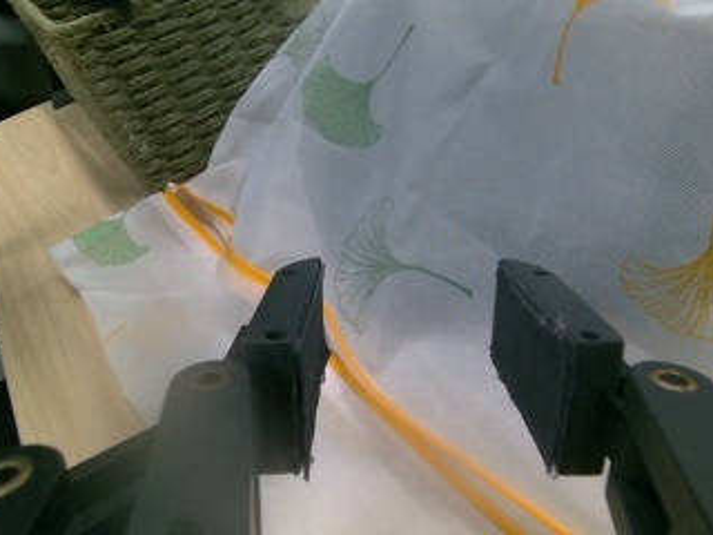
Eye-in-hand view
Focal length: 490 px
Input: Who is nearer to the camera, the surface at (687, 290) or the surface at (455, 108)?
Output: the surface at (687, 290)
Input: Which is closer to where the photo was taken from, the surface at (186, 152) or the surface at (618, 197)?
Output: the surface at (618, 197)
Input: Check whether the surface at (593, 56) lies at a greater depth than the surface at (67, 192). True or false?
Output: false
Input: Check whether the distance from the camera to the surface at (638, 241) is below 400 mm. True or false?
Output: true
